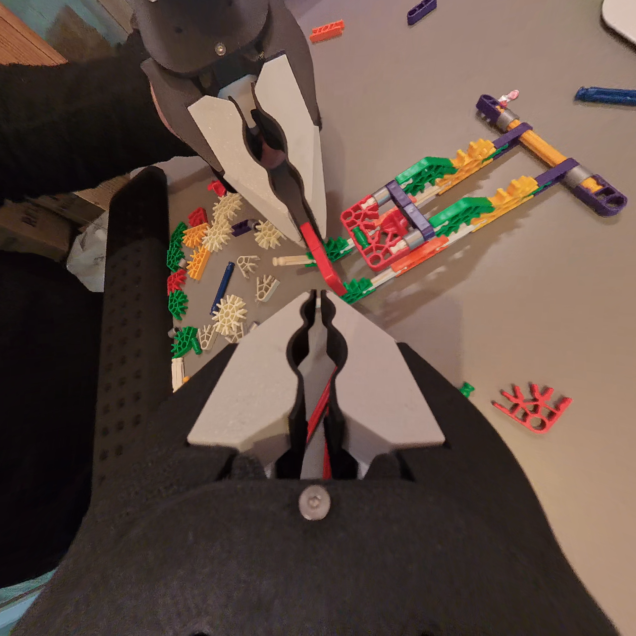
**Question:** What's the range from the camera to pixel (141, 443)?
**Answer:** Its depth is about 6 centimeters.

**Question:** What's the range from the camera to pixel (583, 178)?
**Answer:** Its depth is about 15 centimeters.

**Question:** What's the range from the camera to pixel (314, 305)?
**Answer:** Its depth is about 13 centimeters.

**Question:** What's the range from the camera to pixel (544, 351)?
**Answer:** Its depth is about 14 centimeters.

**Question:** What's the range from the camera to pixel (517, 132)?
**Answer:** Its depth is about 17 centimeters.

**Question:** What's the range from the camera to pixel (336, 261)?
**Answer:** Its depth is about 21 centimeters.

